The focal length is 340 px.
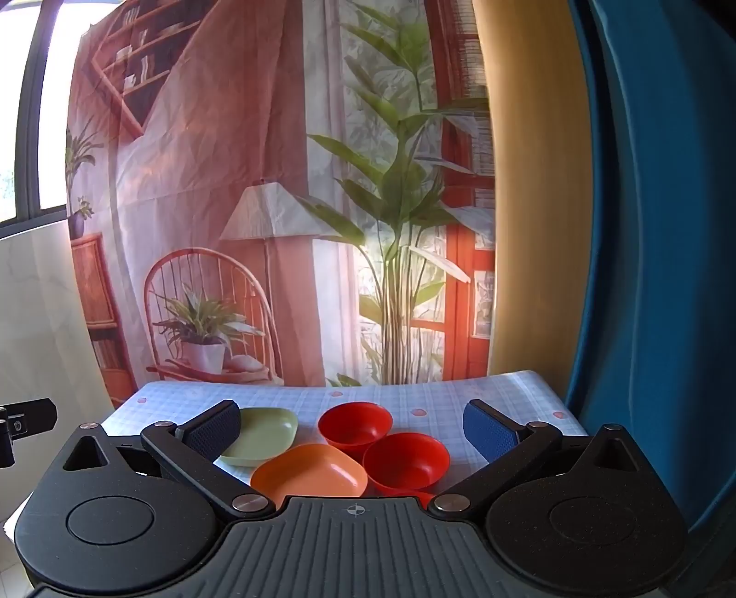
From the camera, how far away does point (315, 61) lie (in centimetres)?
59.0

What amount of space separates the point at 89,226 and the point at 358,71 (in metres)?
0.89

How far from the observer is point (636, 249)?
1.516ft

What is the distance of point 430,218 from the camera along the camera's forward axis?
0.68 meters

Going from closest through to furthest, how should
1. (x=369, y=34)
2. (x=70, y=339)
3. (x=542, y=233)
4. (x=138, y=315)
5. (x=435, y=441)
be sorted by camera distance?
(x=435, y=441), (x=369, y=34), (x=542, y=233), (x=138, y=315), (x=70, y=339)

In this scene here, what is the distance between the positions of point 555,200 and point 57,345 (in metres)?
1.64

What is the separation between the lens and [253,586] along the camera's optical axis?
0.119 feet

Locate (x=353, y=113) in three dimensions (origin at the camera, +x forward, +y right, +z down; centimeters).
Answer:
(62.5, 0.5, -43.2)

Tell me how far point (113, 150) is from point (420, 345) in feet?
3.28

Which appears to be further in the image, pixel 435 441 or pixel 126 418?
pixel 126 418

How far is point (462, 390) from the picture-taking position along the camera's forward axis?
2.233 feet

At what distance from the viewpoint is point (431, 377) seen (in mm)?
788

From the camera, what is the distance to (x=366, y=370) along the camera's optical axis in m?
0.82

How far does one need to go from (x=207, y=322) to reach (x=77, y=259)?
56.4 cm

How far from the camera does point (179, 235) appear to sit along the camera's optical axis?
77.3 centimetres

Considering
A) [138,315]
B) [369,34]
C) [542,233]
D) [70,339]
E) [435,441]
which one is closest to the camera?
[435,441]

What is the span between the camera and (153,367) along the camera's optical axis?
93.6cm

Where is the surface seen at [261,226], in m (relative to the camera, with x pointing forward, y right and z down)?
(0.735, -0.203, -0.213)

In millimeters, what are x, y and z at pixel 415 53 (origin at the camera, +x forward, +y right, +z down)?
(556, 134, -568)

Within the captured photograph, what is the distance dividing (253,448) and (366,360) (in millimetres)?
358

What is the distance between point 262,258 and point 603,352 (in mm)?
825

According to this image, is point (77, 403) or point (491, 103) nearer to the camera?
point (491, 103)

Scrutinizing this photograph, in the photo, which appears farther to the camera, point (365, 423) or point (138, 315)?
point (138, 315)
